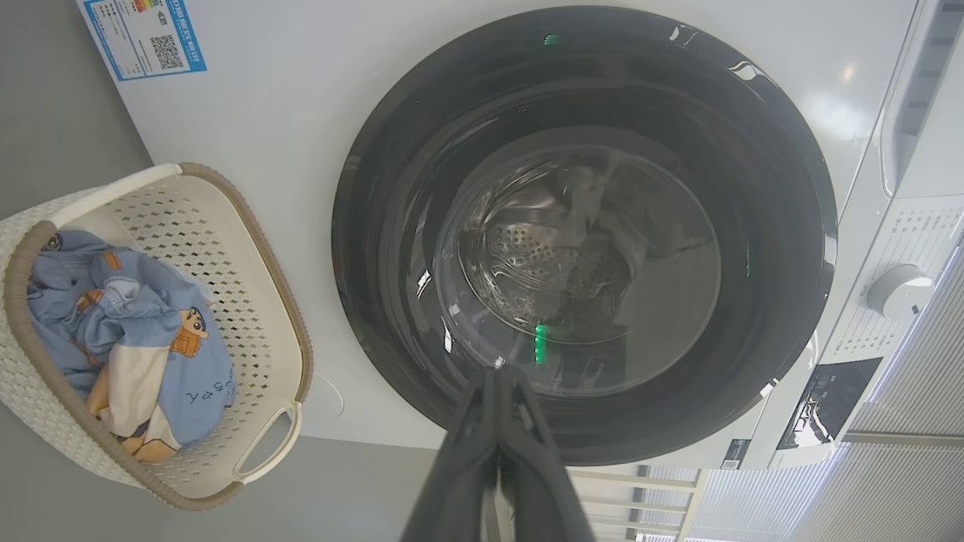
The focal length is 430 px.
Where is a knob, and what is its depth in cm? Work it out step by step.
Pixel: (901, 290)
Endpoints: (884, 315), (918, 269)
Size in pixels = sqrt((918 - 884)**2 + (315 - 269)**2) = 57 px
Actual size ~ 5.1 cm
Depth = focal length * actual size / size in pixels = 430 * 5.1 / 57 = 38.5 cm
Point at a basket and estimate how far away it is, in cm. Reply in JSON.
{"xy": [174, 214], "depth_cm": 40.2}
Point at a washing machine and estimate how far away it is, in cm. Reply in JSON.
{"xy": [626, 198], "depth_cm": 41.7}
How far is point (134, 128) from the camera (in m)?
0.41
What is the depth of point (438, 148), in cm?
36.0
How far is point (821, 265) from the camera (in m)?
0.36
